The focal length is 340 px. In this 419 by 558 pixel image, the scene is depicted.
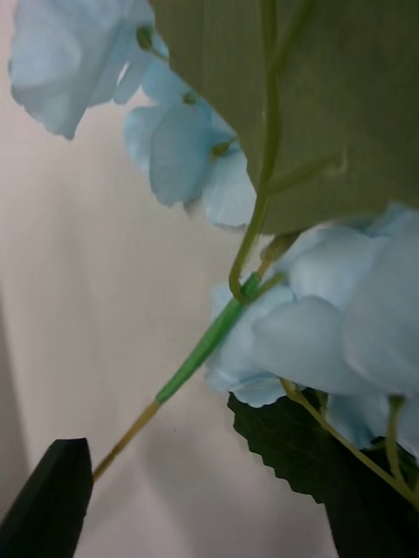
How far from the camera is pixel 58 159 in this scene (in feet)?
0.50

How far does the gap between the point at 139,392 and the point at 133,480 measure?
0.108ft

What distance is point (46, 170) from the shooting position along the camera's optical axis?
153 mm

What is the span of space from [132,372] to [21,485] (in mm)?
69

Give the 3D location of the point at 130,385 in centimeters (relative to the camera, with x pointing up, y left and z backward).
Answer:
(-4.1, 3.0, -13.2)

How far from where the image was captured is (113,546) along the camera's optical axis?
127 mm

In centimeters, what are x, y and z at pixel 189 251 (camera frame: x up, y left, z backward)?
(1.1, 0.7, -13.1)

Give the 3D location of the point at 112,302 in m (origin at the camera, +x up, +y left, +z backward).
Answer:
(-0.009, 0.038, -0.138)

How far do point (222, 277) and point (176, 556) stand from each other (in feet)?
0.33

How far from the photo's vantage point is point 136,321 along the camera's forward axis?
0.13 meters

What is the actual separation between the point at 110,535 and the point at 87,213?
5.02 inches

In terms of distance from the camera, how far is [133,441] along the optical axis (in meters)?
0.13

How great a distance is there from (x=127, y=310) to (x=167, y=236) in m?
0.03

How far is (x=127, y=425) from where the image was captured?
0.13 metres

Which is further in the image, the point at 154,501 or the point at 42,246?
the point at 42,246

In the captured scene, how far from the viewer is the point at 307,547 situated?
0.362 ft

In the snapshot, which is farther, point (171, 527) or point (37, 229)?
point (37, 229)

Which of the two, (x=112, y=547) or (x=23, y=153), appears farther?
(x=23, y=153)

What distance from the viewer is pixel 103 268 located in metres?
0.14

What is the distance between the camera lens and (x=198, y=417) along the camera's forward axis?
0.12 meters

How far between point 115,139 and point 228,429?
0.410 ft
